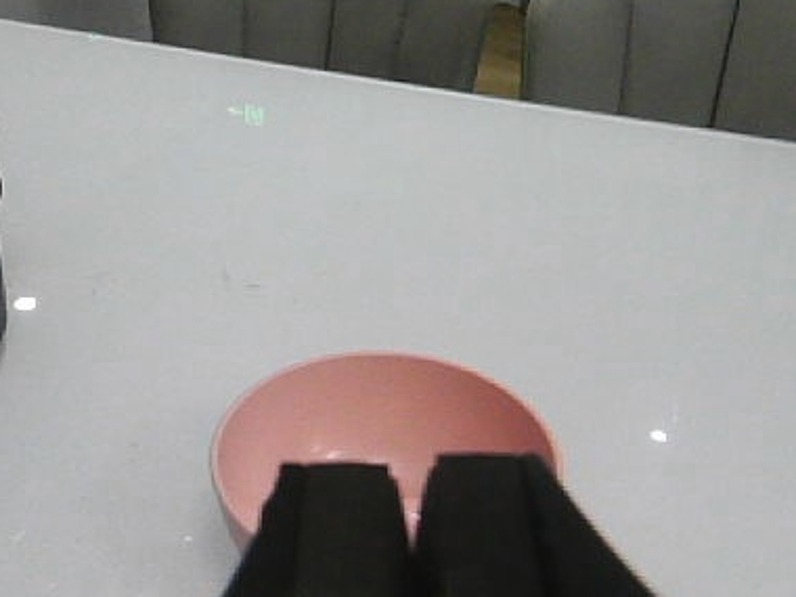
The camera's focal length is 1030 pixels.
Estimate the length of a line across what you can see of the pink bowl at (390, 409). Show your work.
Physical size ≈ 13.4 cm
Opposite edges: (213, 456), (545, 428)
Size in pixels = √((545 - 213)² + (456 - 428)²) = 333 px
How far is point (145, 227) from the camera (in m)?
0.679
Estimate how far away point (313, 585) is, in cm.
8.4
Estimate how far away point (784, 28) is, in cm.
124.1
